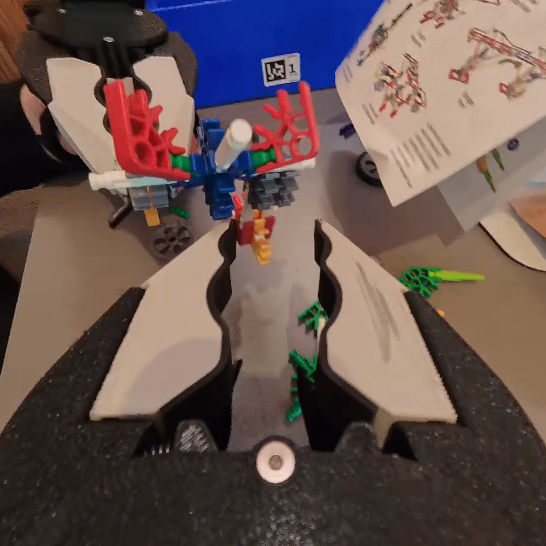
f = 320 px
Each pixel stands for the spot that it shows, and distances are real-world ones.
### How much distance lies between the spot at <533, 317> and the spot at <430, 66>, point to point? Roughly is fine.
Straight line: 18 cm.

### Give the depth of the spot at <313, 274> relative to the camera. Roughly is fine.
Close to 25 cm.

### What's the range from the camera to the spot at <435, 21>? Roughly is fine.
That's 18 cm.

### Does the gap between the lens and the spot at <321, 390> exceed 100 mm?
no

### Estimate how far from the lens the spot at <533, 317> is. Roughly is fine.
22 cm from the camera.

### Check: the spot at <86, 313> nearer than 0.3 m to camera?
yes

